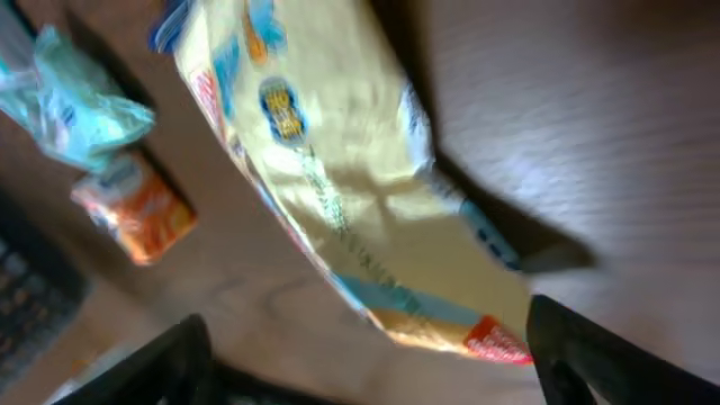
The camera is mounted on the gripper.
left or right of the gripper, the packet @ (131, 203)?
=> With respect to the fingers, the packet @ (131, 203) is located on the left.
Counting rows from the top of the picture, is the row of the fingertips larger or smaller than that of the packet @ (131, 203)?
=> The row number is larger for the fingertips.
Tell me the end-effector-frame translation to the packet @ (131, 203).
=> In the end effector's frame, the offset from the fingertips to the packet @ (131, 203) is 162 millimeters left, 37 millimeters down and 161 millimeters forward.
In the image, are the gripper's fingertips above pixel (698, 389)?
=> Yes.
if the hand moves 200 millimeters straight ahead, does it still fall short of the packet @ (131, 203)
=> No.
